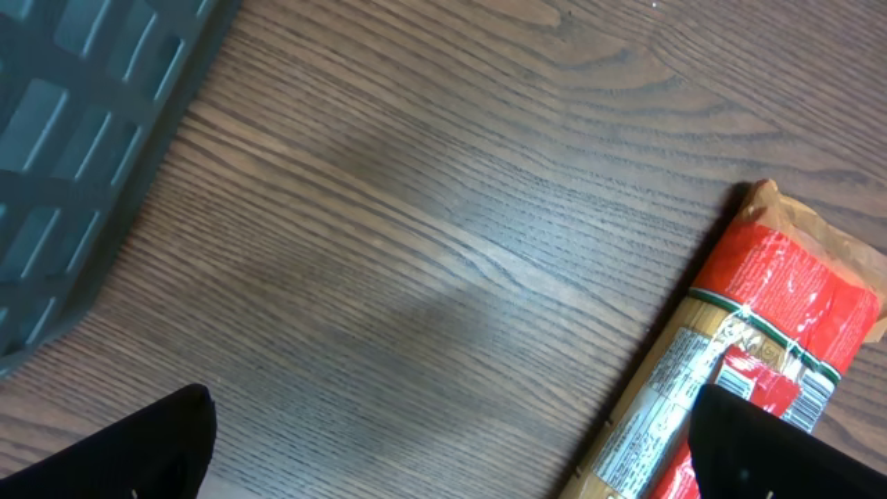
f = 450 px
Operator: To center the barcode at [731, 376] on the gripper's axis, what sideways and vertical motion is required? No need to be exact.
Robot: 13 centimetres to the right; 6 centimetres down
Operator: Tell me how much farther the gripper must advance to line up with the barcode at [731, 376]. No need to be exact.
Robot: 8 centimetres
